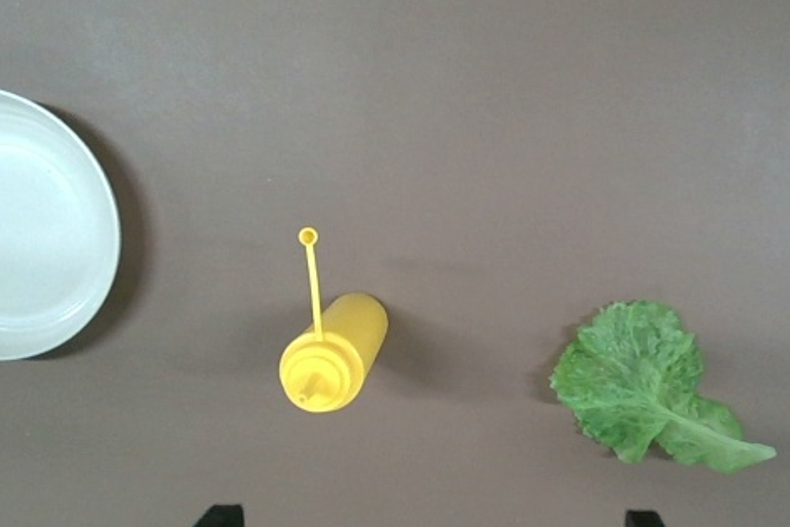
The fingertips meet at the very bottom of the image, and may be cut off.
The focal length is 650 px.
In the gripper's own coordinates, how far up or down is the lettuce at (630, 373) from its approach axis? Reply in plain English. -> Move 0.042 m down.
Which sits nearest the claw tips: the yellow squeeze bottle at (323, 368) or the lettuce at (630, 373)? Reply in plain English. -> Pretty sure it's the yellow squeeze bottle.
